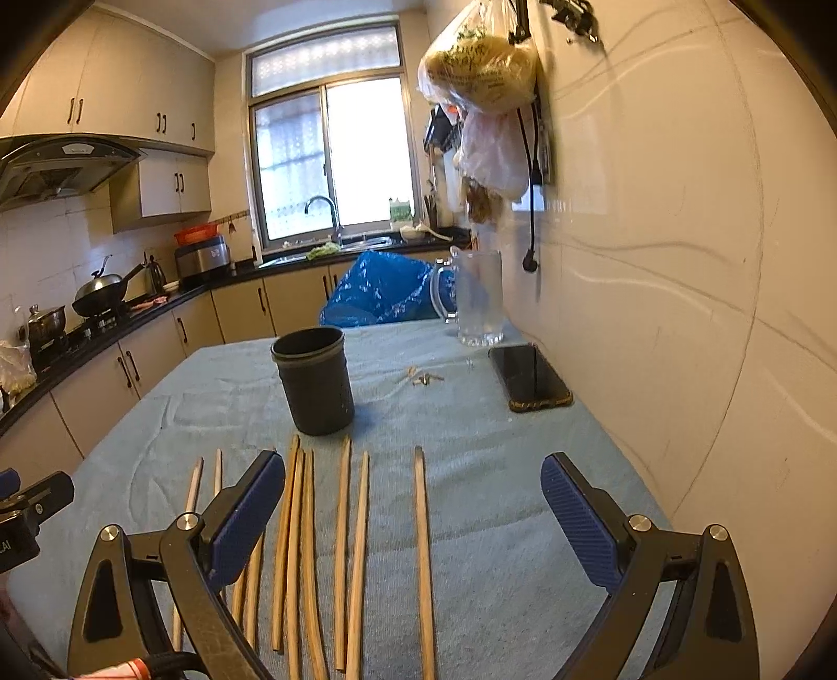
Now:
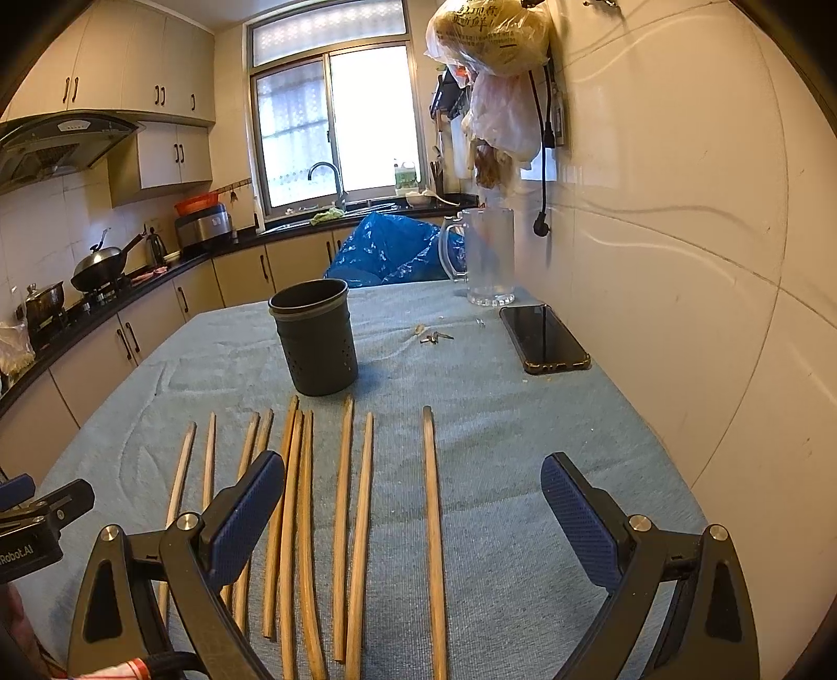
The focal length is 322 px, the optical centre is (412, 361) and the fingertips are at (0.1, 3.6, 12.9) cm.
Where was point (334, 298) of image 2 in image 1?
[332, 347]
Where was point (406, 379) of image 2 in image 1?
[399, 419]
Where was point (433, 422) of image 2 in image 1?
[423, 460]
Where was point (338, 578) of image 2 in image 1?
[339, 598]
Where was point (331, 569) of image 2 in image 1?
[332, 592]
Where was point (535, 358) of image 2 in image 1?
[522, 395]
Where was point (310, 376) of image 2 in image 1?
[310, 417]
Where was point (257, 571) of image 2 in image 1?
[265, 594]
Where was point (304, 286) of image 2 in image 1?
[304, 333]
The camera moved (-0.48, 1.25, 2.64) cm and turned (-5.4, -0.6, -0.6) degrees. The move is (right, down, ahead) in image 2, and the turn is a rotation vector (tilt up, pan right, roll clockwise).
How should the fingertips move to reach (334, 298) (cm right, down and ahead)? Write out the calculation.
In image 1: (332, 347)
Lens distortion: too large to triangulate
Depth ≈ 28.2 cm
Right of the camera ≈ -7.1 cm
Down from the camera ≈ -5.7 cm
From the fingertips = (right, down, depth) - fingertips = (-7.1, -5.7, 28.2) - (0.1, 3.6, 12.9) = (-7.2, -9.3, 15.3) cm
Would the fingertips close on that exact spot? no
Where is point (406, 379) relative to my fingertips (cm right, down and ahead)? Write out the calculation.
In image 1: (399, 419)
Lens distortion: small
Corrected for the turn = (399, 419) rotated by (5.4, 0.6, 0.6) degrees = (402, 388)
Shift in y = 388 - 379 = 9 px, too small to triangulate
Depth ≈ 33.8 cm
Right of the camera = (x - centre x) · depth / focal length = (406 - 412) · 33.8 / 322 = -0.6 cm
Down from the camera = (y - centre y) · depth / focal length = (379 - 361) · 33.8 / 322 = 1.9 cm
From the fingertips = (right, down, depth) - fingertips = (-0.6, 1.9, 33.8) - (0.1, 3.6, 12.9) = (-0.7, -1.7, 20.9) cm
Would the fingertips close on that exact spot? no
